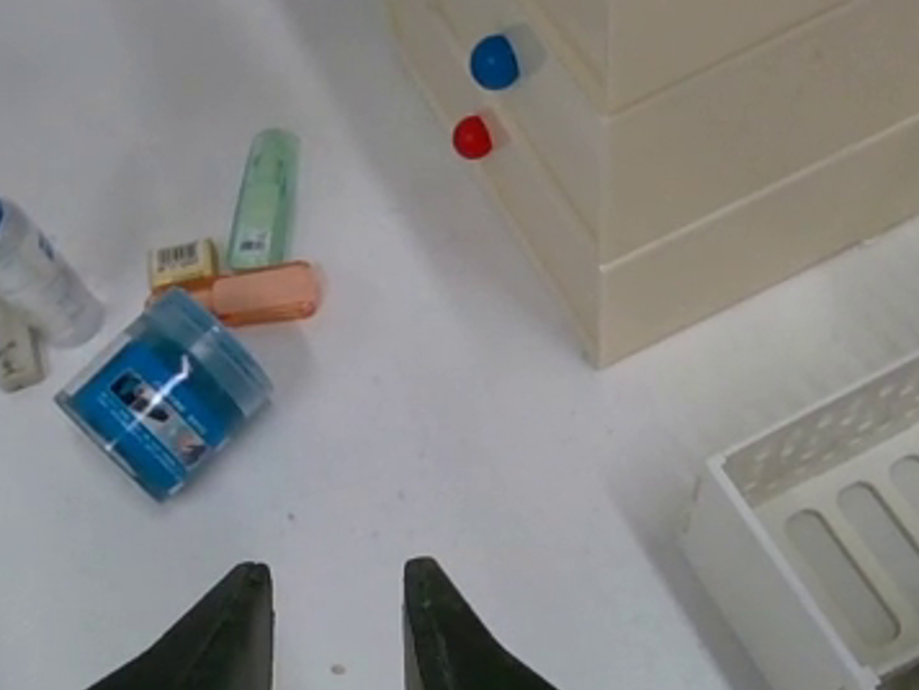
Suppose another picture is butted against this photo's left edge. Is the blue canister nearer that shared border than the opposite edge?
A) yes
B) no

A

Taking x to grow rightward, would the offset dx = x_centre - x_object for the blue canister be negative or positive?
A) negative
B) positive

B

